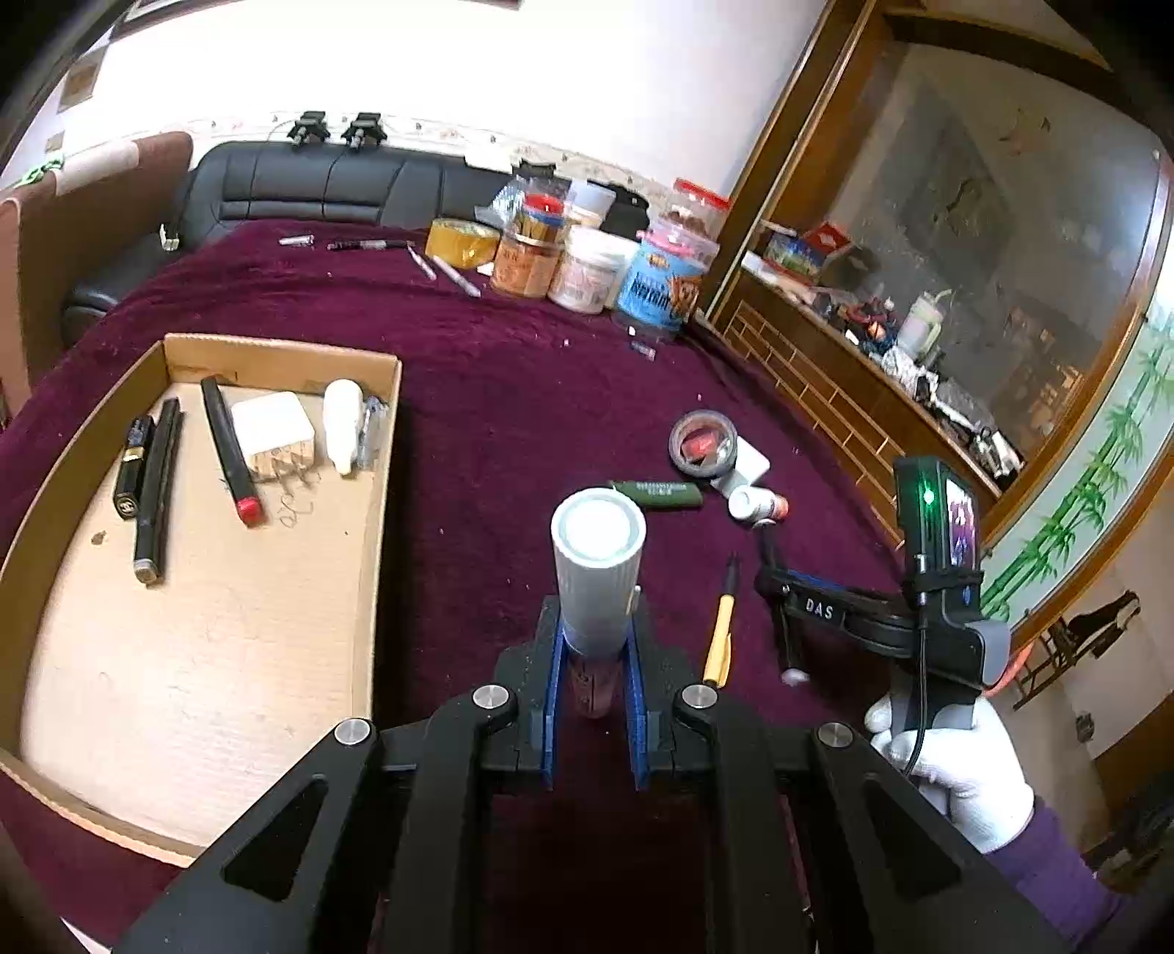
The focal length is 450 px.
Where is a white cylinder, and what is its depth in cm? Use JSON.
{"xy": [599, 566], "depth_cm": 7.2}
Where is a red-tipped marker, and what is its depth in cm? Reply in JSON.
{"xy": [228, 452], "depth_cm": 19.2}
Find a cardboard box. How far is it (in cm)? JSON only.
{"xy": [221, 588], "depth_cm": 15.7}
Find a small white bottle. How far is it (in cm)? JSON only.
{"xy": [343, 426], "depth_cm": 24.1}
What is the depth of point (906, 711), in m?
0.172
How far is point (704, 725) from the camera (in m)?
0.071
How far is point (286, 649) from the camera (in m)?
0.156
